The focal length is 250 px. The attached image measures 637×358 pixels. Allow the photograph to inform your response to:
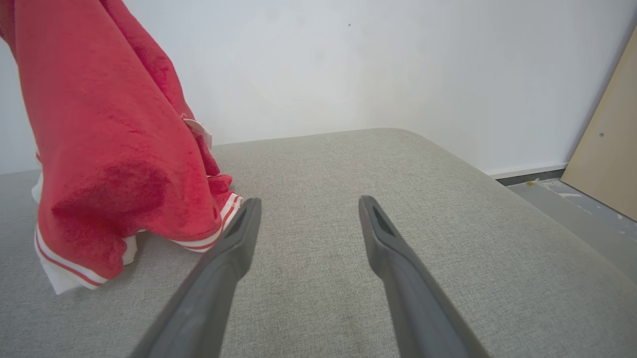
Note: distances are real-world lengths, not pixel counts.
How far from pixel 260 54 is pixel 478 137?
2.372ft

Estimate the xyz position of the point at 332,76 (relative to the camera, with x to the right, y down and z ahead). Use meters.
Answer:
(0.034, -0.313, 0.637)

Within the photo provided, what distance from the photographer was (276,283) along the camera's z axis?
0.692ft

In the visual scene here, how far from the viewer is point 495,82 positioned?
2.345ft

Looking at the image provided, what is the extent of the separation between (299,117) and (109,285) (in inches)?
22.56

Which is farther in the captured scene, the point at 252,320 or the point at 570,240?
the point at 570,240

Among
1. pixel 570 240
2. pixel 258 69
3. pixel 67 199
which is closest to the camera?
pixel 67 199

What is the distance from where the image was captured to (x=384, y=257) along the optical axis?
3.23 inches

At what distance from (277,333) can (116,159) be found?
0.167m

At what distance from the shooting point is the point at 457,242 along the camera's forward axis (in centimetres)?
24.6

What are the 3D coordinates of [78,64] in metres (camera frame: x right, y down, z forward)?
(-0.163, -0.089, 0.158)

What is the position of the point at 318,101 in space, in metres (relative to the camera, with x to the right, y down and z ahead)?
(-0.002, -0.260, 0.662)

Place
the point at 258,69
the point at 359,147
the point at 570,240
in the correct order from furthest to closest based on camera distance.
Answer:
the point at 258,69, the point at 359,147, the point at 570,240

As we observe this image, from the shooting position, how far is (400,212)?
0.281 metres

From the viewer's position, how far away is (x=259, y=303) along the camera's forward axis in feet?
0.647

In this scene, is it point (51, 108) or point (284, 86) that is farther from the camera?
point (284, 86)

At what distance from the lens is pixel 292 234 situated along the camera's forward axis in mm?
253

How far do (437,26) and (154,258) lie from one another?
0.776 metres

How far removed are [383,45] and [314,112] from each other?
0.239 m

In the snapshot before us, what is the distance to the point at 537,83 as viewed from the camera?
2.411 ft

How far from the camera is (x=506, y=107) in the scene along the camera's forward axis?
0.761 metres

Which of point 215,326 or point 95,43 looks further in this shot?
point 95,43

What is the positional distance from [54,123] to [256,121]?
20.98 inches
